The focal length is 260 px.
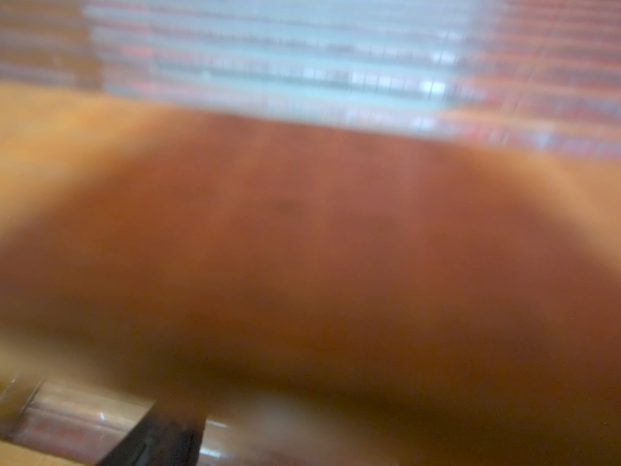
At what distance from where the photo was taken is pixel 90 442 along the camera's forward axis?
12.9 cm

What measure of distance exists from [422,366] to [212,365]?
46 mm

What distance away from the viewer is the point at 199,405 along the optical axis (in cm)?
6.8

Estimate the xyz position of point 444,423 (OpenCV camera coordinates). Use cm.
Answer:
(3.4, 4.5, 6.9)

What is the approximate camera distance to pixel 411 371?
0.057 m

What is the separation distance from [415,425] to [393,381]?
0.071 feet

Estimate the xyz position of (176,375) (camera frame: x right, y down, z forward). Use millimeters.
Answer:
(-36, 36, 69)

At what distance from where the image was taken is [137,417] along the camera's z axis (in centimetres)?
13.4

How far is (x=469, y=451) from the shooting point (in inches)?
2.48

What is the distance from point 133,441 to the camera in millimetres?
60

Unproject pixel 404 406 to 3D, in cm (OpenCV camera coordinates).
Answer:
(2.4, 4.2, 7.0)

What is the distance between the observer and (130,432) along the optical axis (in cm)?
6.2

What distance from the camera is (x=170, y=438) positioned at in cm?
7.0

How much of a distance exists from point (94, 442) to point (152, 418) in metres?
0.110

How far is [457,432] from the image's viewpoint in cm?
6.7
